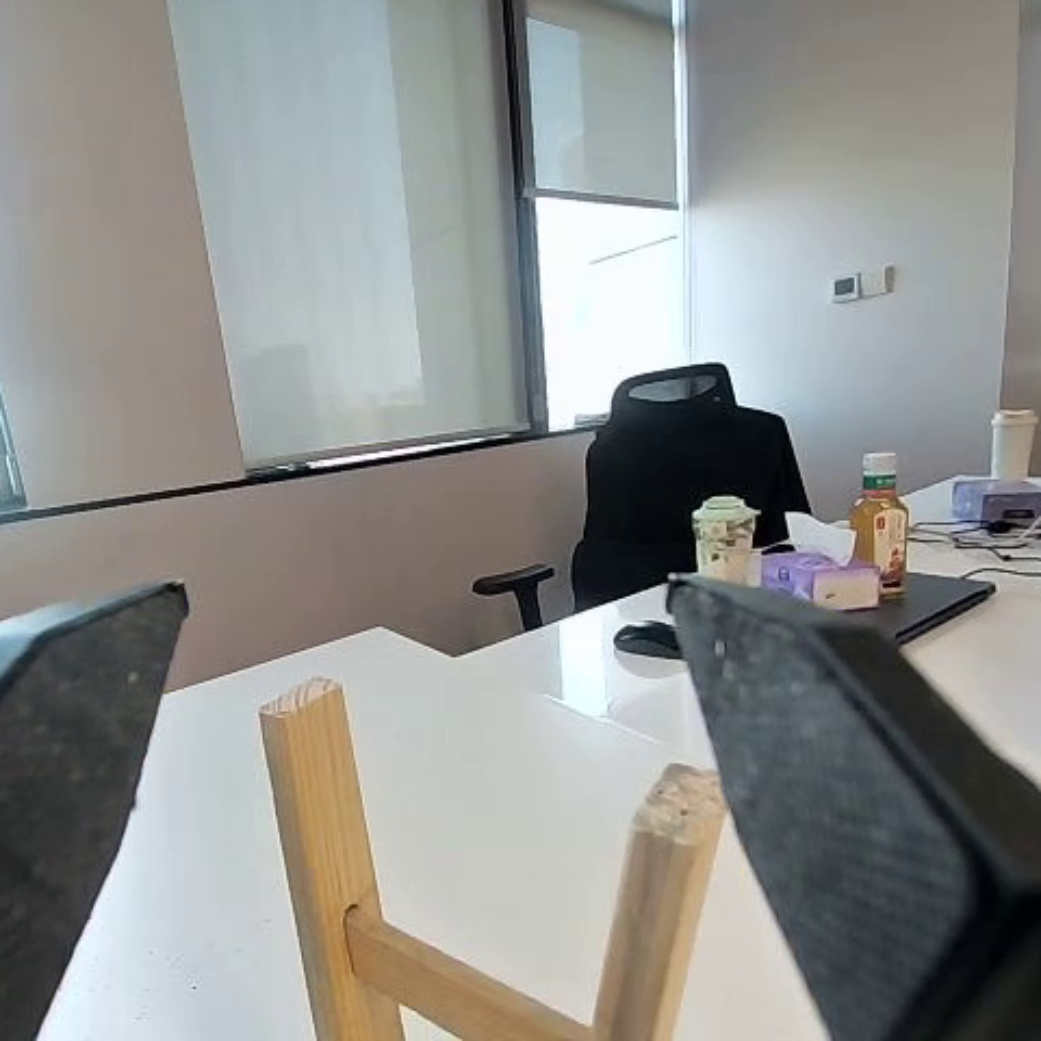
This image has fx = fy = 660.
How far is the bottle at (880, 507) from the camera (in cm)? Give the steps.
Actual size ≈ 15.8 cm
Edges: (876, 566), (884, 454)
Size in the image = √((884 - 876)² + (566 - 454)²) = 112 px
Depth = focal length · actual size / size in the image = 660 · 15.8 / 112 = 93.1 cm
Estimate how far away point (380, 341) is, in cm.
183.3
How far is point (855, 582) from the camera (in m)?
0.872
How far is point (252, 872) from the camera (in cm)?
52.8
